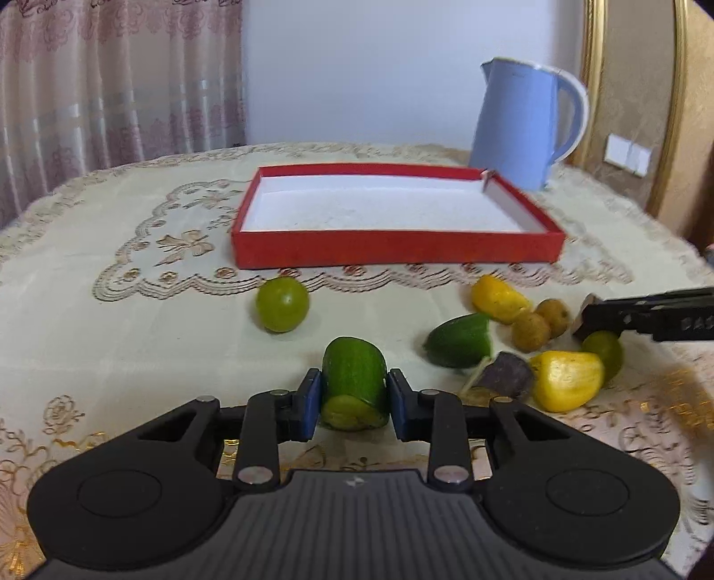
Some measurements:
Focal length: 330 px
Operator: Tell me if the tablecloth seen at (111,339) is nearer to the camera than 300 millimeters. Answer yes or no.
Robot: Yes.
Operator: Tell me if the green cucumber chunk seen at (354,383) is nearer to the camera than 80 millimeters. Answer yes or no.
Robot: No.
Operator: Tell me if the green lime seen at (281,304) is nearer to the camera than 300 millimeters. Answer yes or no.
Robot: Yes.
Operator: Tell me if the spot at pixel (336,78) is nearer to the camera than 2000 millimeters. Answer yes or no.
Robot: Yes.
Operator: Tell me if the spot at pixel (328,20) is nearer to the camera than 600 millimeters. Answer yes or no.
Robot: No.
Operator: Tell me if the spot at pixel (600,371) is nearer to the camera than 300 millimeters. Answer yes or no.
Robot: Yes.
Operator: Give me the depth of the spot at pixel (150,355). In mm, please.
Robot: 183
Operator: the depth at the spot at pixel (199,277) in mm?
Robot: 251
